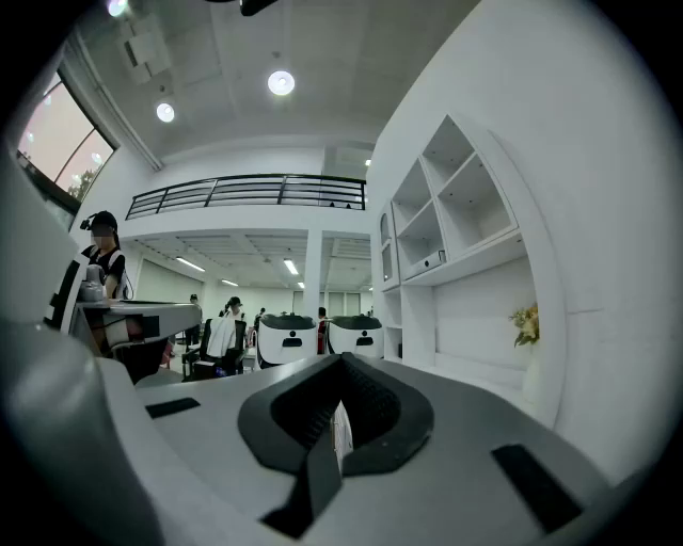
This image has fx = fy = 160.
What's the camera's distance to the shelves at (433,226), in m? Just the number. 0.84
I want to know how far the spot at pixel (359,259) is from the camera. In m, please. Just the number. 4.03
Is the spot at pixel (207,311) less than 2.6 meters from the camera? Nope.
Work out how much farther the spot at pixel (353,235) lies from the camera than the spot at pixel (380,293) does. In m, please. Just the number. 0.64
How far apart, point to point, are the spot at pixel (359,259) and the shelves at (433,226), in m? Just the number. 3.19
